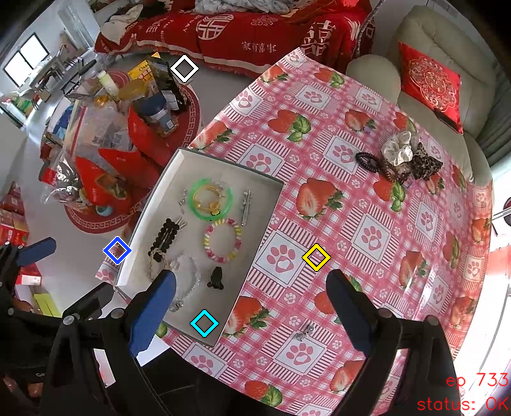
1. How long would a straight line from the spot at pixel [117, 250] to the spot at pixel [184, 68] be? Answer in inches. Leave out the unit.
61.6
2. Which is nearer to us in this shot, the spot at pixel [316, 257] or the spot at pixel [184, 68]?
spot at pixel [316, 257]
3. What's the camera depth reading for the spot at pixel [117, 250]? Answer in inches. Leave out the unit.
12.5
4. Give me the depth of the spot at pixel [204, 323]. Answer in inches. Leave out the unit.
11.4
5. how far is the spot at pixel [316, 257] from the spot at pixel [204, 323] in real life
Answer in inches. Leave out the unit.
8.7
